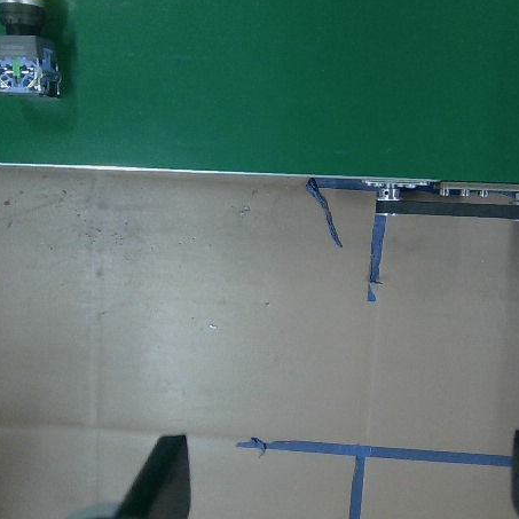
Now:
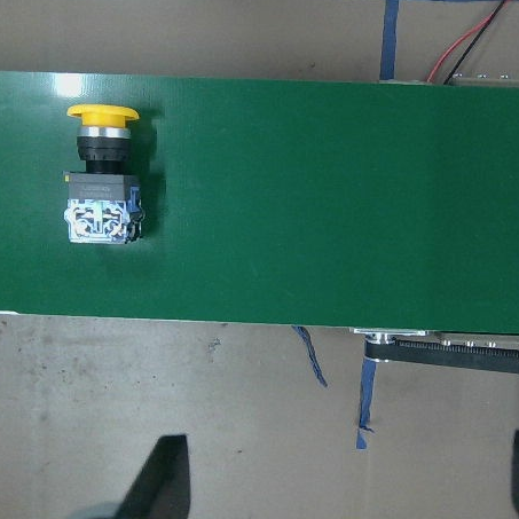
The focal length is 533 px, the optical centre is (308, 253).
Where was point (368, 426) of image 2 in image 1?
[378, 281]
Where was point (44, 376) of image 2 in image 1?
[99, 238]
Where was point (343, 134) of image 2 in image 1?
[358, 9]
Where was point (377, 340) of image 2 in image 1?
[386, 197]
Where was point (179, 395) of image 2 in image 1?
[215, 255]
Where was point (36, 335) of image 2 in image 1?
[91, 202]
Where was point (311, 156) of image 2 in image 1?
[330, 28]
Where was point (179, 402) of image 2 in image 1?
[215, 260]
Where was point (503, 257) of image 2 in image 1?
[495, 116]
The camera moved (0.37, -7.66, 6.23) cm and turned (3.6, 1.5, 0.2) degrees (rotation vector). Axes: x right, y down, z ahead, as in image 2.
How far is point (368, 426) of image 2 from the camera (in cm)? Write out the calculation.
Match in image 1: (378, 281)
Lens distortion: small
With the camera's turn undone = (378, 281) rotated by (-3.6, -1.5, -0.2) degrees = (364, 314)
Disparity in y = 314 - 426 = -112 px
Pixels from centre = 314 - 253 = 61 px
Depth = (focal length * move down - pixels from centre * move ahead) / disparity = (533 * (-7.66) - 61 * 6.23) / (-112) = (-4082.78 - 380.03) / (-112) = -4462.81 / (-112) = 39.8 cm
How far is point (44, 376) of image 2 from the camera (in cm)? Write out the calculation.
Match in image 1: (99, 238)
Lens distortion: small
With the camera's turn undone = (99, 238) rotated by (-3.6, -1.5, -0.2) degrees = (83, 272)
Disparity in y = 272 - 376 = -104 px
Pixels from centre = 272 - 253 = 19 px
Depth = (focal length * move down - pixels from centre * move ahead) / disparity = (533 * (-7.66) - 19 * 6.23) / (-104) = (-4082.78 - 118.37) / (-104) = -4201.15 / (-104) = 40.4 cm
